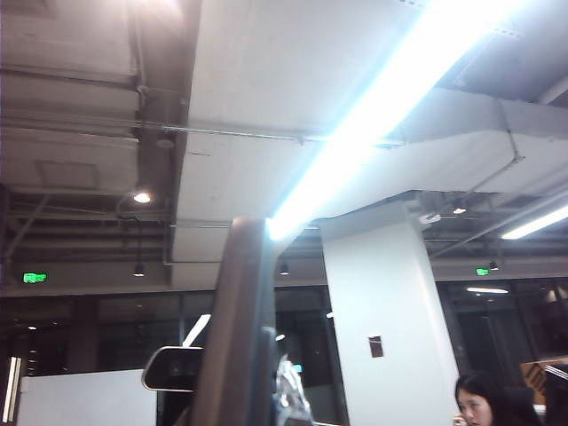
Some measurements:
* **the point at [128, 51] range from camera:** 2.44 metres
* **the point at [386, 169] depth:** 3.30 metres
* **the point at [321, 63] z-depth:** 2.13 metres
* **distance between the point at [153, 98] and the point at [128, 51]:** 0.42 metres
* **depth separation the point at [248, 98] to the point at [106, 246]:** 2.17 metres
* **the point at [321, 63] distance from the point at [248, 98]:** 0.45 metres
